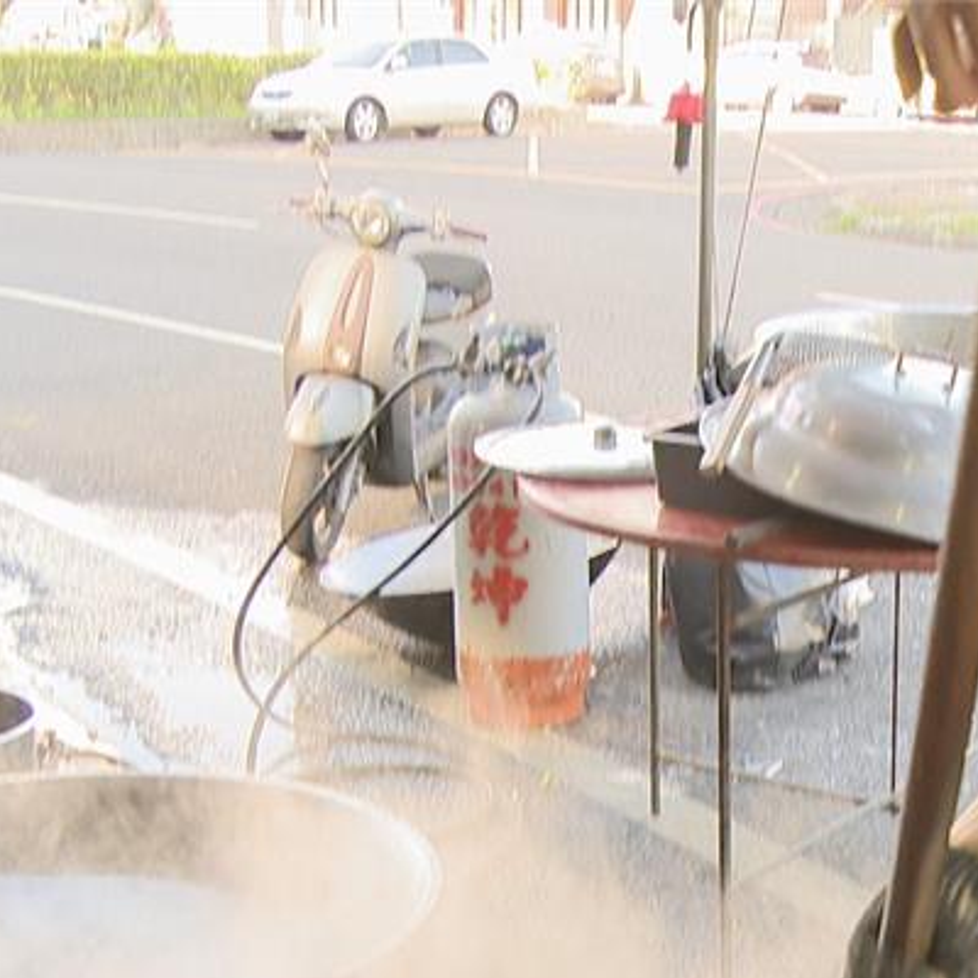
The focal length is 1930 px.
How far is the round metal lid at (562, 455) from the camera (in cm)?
385.4
